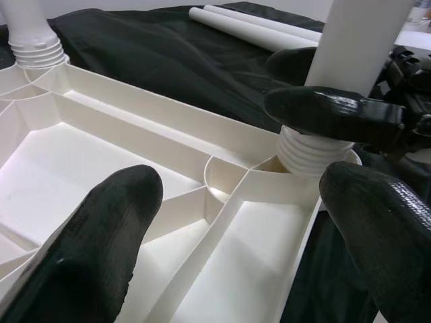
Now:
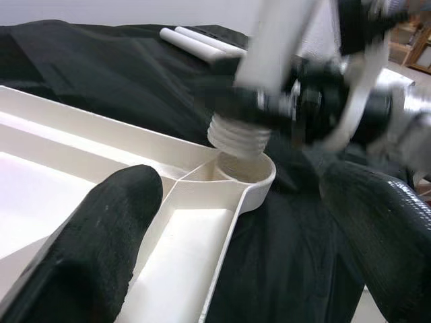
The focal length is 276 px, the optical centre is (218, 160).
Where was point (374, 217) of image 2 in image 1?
on the gripper
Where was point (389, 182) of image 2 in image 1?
on the gripper
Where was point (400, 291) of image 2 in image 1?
on the gripper
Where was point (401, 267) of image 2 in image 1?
on the gripper
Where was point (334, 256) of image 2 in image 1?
hidden
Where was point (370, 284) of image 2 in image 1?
on the gripper
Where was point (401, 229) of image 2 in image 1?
on the gripper
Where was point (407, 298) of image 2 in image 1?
on the gripper
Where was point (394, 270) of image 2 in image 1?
on the gripper
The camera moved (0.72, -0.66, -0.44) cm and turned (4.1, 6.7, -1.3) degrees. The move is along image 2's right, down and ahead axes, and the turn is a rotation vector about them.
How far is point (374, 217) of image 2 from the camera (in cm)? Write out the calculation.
In image 1: it moves with the camera, so can't triangulate
Estimated depth ≈ 7.3 cm
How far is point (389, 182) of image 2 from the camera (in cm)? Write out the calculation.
In image 1: it moves with the camera, so can't triangulate
Estimated depth ≈ 7.3 cm
